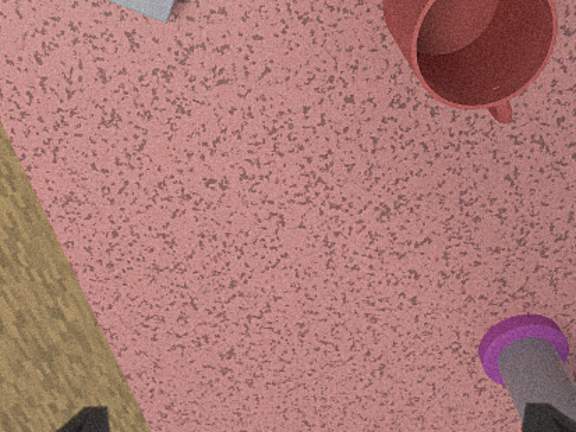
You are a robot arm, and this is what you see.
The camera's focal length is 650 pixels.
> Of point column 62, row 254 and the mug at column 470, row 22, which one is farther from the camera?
point column 62, row 254
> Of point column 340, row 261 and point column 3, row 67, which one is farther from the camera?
point column 340, row 261
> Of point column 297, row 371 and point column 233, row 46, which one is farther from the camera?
point column 297, row 371
